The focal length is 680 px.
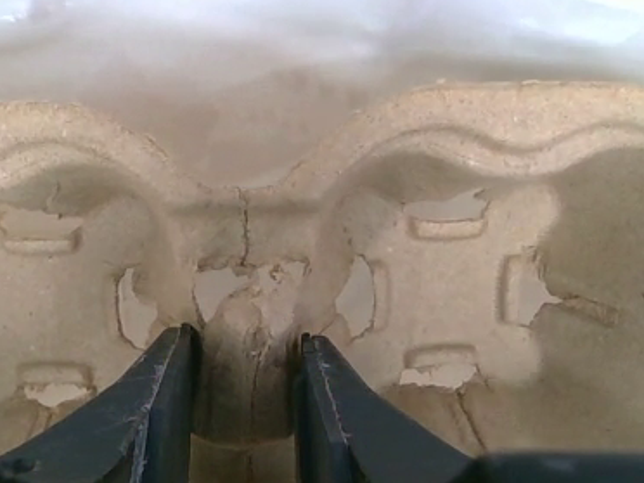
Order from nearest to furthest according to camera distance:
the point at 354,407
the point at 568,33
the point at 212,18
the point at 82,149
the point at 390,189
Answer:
the point at 354,407, the point at 82,149, the point at 390,189, the point at 212,18, the point at 568,33

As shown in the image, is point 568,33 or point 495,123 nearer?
point 495,123

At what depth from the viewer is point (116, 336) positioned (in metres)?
0.167

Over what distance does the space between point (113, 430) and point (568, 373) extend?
4.81 inches

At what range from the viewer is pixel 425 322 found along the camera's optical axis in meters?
0.175

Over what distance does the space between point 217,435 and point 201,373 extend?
0.012 meters

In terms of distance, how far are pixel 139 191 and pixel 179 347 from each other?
3.1 centimetres

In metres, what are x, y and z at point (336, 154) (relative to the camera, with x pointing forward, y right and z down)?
(0.126, 0.002, -0.016)

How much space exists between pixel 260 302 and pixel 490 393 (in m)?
0.080

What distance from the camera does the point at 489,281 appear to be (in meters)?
0.174

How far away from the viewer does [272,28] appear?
18.9 cm

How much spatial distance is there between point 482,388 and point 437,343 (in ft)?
0.054

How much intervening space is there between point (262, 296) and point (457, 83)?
0.053 meters

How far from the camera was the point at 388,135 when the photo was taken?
0.127m

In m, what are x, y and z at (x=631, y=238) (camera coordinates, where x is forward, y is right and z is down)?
(0.154, 0.067, -0.001)

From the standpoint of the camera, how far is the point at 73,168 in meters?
0.123

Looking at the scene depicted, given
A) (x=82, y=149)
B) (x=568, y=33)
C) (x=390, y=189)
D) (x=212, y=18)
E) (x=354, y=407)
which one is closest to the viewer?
(x=354, y=407)

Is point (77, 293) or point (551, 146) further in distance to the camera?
point (77, 293)

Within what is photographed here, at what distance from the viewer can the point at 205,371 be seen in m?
0.129

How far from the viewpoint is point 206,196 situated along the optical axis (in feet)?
0.410

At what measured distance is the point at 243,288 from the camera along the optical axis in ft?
0.420

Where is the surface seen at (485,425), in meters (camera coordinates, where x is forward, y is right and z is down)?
(0.168, 0.040, 0.045)
